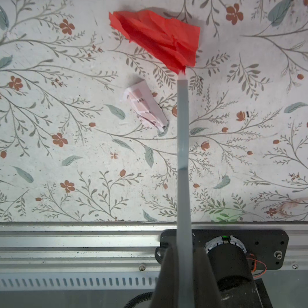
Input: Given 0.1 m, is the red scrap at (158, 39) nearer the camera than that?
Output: No
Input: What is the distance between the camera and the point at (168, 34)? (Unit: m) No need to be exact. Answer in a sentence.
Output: The z-distance from the camera to the point at (168, 34) is 0.20 m.
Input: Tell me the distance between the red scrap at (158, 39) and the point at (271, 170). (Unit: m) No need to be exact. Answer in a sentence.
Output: Going straight from the red scrap at (158, 39) to the point at (271, 170) covers 0.21 m.
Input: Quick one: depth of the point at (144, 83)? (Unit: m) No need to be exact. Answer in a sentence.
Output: In this image, the depth of the point at (144, 83) is roughly 0.23 m.
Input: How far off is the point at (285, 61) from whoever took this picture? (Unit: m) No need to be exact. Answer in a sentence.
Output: Along the camera's viewing axis, the point at (285, 61) is 0.20 m out.
